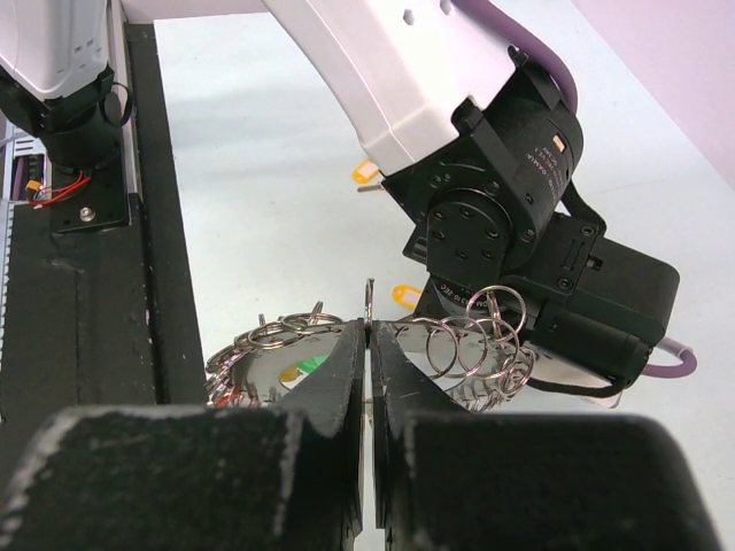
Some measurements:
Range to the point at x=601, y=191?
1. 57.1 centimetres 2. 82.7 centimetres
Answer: 1
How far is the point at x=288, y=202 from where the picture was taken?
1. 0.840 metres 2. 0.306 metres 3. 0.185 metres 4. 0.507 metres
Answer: 4
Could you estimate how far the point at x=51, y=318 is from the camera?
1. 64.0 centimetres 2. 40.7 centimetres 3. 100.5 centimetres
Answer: 2
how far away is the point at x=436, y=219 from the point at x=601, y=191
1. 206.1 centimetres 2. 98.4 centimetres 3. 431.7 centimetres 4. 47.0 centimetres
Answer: 4
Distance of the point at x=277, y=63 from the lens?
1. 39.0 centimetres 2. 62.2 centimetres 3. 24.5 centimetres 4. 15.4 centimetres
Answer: 2
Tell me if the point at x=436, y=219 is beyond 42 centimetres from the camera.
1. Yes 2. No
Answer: 2
